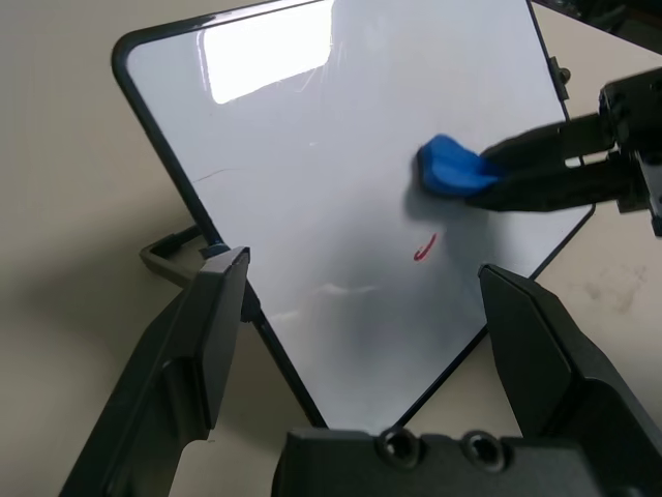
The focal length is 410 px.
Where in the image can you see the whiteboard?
(341, 207)

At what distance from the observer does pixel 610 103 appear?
0.194 m

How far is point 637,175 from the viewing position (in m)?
0.185

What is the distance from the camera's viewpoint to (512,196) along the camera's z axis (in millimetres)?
206

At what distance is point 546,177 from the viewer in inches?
7.90

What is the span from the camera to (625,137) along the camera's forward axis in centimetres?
18.3

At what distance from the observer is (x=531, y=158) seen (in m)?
0.216

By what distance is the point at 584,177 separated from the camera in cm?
19.2
